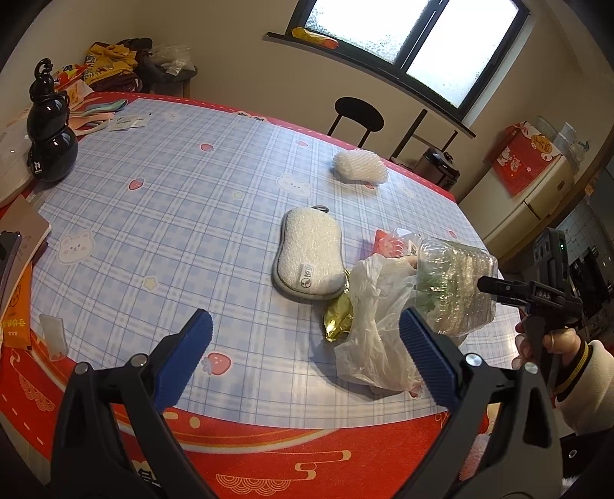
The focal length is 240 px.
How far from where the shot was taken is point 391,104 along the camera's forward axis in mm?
1205

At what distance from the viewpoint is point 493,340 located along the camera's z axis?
366 millimetres

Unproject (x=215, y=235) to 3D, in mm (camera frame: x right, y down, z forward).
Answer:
(-122, -13, 296)

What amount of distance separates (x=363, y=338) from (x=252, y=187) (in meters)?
0.287

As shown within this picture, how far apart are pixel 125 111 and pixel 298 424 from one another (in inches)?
28.15

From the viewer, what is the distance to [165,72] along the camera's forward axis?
0.662 m

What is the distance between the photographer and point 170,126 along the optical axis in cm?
40.2

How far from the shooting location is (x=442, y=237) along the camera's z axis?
50.9cm

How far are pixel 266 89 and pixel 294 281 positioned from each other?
122.4 centimetres

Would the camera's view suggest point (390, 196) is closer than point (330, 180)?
No

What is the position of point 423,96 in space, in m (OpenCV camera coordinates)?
(0.742, -0.948, 1.150)

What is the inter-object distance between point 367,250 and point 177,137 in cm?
42.4

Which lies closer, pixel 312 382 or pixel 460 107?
pixel 312 382

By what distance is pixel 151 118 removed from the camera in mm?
401

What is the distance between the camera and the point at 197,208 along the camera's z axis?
1.018 feet

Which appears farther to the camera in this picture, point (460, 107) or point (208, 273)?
point (460, 107)

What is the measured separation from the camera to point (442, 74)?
3.635 feet
